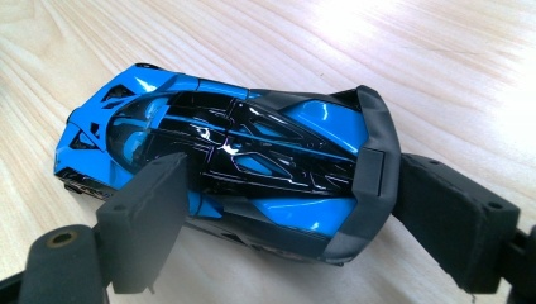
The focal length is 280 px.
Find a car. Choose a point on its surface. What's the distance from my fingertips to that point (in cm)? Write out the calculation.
Where the fingertips would meet: at (289, 167), depth ≈ 11.2 cm
Car: at (292, 152), depth ≈ 8.6 cm
Ahead = object depth - fingertip depth = 8.6 - 11.2 = -2.6 cm
Right of the fingertips ≈ -0.1 cm
Down from the fingertips ≈ -0.6 cm
Straight-line distance = √(ahead² + right² + down²) = √((-2.6)² + (-0.1)² + (-0.6)²) = 2.7 cm
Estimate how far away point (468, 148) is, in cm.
12.9
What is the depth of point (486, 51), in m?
0.158
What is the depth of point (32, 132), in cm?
15.5
